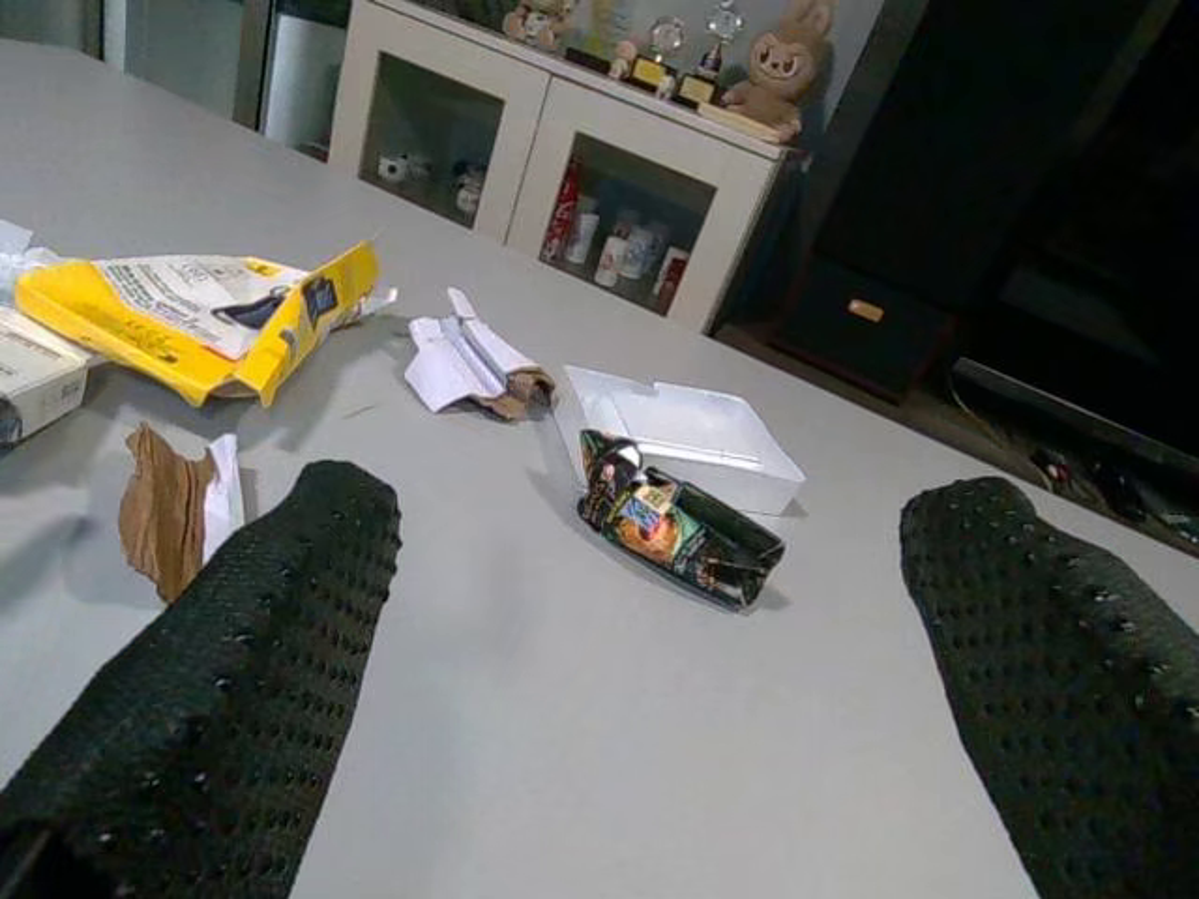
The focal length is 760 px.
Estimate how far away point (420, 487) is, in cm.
38.1
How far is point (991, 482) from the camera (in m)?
0.09
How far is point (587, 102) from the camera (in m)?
1.10
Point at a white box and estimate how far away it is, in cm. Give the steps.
Position in the image: (684, 431)
Edges: (554, 407), (803, 474)
Size in pixels = √((803 − 554)² + (474 − 407)²) = 258 px
True size ≈ 16.3 cm
Depth = focal length × true size / size in pixels = 760 × 16.3 / 258 = 48.0 cm
